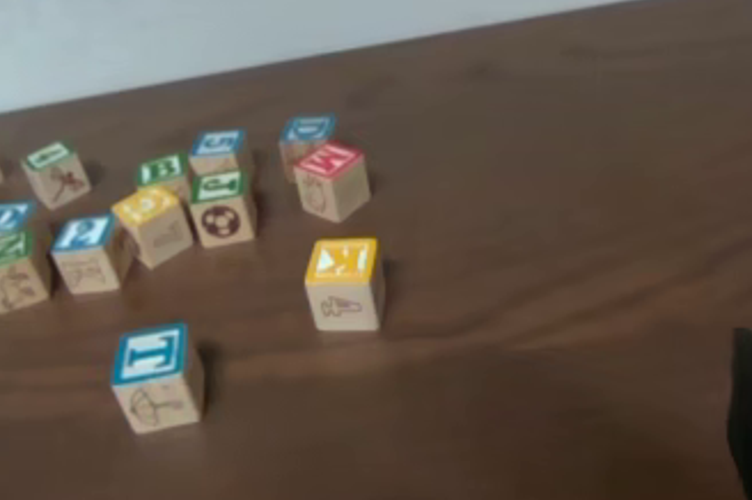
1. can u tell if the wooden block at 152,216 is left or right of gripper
left
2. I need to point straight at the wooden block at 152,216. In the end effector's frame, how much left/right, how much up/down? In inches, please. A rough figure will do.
4 inches to the left; 5 inches down
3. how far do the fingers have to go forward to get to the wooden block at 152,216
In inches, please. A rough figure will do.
11 inches
